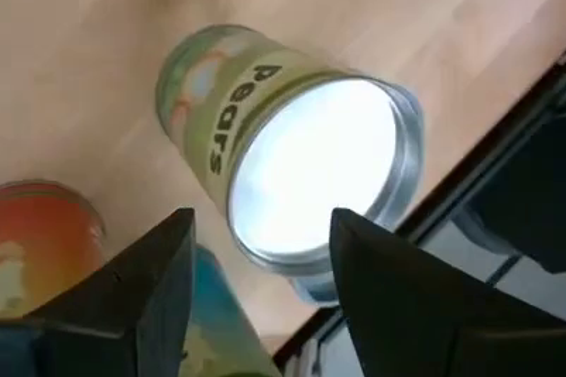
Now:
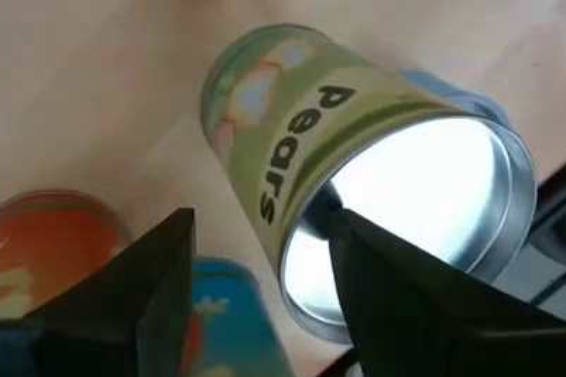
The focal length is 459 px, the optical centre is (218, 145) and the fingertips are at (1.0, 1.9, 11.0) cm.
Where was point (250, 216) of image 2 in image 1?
[203, 180]
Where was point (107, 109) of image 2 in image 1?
[79, 106]
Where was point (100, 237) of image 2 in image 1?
[78, 218]
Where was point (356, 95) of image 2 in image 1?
[281, 69]
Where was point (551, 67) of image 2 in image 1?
[453, 65]
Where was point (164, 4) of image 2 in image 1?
[129, 12]
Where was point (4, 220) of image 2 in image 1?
out of view
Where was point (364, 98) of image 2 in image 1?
[288, 71]
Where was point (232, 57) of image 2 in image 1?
[183, 51]
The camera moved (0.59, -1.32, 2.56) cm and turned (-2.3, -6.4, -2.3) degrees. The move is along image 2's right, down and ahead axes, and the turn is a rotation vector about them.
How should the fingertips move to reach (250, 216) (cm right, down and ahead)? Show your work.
In image 1: (203, 180)
Lens distortion: small
With the camera's turn undone = (203, 180) rotated by (2.3, 6.4, 2.3) degrees = (253, 162)
Parallax in y = 162 - 216 = -54 px
Pixels from centre = 162 - 145 = 17 px
Depth = (focal length * move down - pixels from centre * move ahead) / parallax = (459 * (-1.32) - 17 * 2.56) / (-54) = (-605.88 - 43.52) / (-54) = -649.4 / (-54) = 12.0 cm
Right of the camera = (x - centre x) * depth / focal length = (250 - 218) * 12.0 / 459 = 0.8 cm
Down from the camera = (y - centre y) * depth / focal length = (216 - 145) * 12.0 / 459 = 1.9 cm
From the fingertips = (right, down, depth) - fingertips = (0.8, 1.9, 12.0) - (1.0, 1.9, 11.0) = (-0.2, 0.0, 1.0) cm
If I closed now, would that point be between the fingertips? maybe
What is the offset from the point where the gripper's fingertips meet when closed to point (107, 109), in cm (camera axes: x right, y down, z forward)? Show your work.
In image 1: (79, 106)
Lens distortion: small
With the camera's turn undone = (79, 106) rotated by (2.3, 6.4, 2.3) degrees = (135, 84)
Parallax in x = 135 - 107 = 28 px
Pixels from centre = 135 - 218 = -83 px
Depth = (focal length * move right - pixels from centre * move ahead) / parallax = (459 * 0.59 - (-83) * 2.56) / 28 = (270.81 - (-212.48)) / 28 = 483.29 / 28 = 17.3 cm
Right of the camera = (x - centre x) * depth / focal length = (107 - 218) * 17.3 / 459 = -4.2 cm
Down from the camera = (y - centre y) * depth / focal length = (109 - 145) * 17.3 / 459 = -1.4 cm
From the fingertips = (right, down, depth) - fingertips = (-4.2, -1.4, 17.3) - (1.0, 1.9, 11.0) = (-5.2, -3.3, 6.3) cm
If I closed now, would that point be between the fingertips? no
